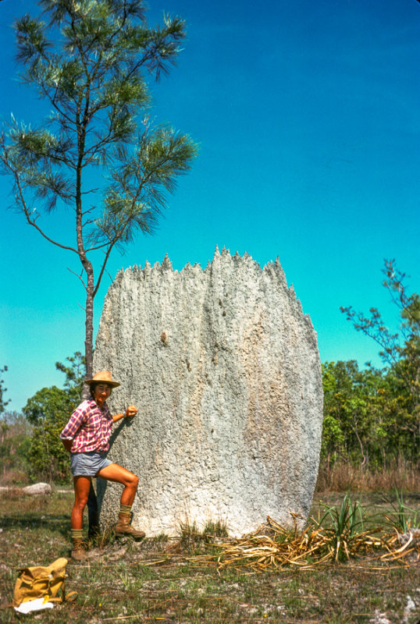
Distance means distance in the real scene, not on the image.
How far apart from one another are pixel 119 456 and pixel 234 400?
143cm

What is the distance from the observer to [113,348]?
610 cm

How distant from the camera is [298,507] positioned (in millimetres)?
5602

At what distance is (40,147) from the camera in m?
7.75

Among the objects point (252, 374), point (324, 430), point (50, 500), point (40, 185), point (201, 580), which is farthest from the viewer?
point (324, 430)

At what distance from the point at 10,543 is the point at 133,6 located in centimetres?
740

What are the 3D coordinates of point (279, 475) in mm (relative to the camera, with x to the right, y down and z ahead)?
(729, 1706, 5492)

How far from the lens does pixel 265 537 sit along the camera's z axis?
513cm

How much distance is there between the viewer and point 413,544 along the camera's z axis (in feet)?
15.8

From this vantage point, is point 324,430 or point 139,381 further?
point 324,430

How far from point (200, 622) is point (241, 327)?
9.67 feet

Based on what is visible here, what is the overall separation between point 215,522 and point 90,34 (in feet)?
22.1

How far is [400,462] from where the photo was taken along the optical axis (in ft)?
37.6

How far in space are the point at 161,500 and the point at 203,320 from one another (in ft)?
6.30

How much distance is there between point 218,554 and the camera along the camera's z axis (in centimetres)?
487

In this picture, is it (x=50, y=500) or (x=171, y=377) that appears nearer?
(x=171, y=377)

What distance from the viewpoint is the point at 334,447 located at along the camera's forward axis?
12984 mm

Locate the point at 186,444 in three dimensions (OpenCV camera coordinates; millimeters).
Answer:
(-238, 1376, 5441)

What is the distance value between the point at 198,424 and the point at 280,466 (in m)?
0.96

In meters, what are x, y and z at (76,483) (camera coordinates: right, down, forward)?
(-1.34, 1.72, 5.27)

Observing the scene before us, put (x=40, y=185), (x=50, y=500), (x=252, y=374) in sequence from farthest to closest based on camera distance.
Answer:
(x=50, y=500), (x=40, y=185), (x=252, y=374)

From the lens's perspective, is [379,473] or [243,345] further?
[379,473]

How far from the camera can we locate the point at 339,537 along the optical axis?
4.80 metres
